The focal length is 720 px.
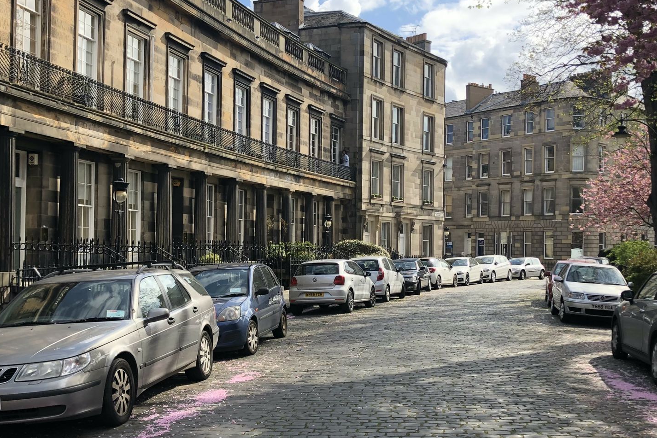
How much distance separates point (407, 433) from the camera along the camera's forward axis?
6630mm

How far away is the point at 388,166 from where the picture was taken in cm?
4718

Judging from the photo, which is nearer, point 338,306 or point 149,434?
point 149,434

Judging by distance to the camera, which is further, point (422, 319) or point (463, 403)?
point (422, 319)

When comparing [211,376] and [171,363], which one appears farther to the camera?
[211,376]

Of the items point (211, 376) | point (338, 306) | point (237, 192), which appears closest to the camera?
point (211, 376)

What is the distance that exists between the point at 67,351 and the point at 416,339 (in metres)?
8.63

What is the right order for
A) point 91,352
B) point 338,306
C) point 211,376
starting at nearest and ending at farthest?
point 91,352
point 211,376
point 338,306

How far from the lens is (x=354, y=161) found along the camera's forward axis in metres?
43.8

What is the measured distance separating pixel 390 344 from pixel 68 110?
1152 centimetres

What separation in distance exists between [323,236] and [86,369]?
34.5 m

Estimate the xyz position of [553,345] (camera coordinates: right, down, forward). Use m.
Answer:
(4.32, 2.43, 13.62)

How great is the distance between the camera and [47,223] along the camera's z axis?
20.1 meters

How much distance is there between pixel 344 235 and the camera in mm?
43549

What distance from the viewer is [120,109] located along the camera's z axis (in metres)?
23.2

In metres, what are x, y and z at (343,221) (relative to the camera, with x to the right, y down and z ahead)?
(0.94, 0.17, 43.55)

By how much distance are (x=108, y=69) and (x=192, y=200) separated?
6.76 m

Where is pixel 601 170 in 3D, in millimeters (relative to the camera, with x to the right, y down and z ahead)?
(21059, -3731, 54806)

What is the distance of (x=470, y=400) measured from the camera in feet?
26.8

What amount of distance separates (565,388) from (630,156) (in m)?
31.2

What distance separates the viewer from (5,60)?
18154 millimetres

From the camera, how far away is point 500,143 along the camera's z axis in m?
71.8

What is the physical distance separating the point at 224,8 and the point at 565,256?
46943mm
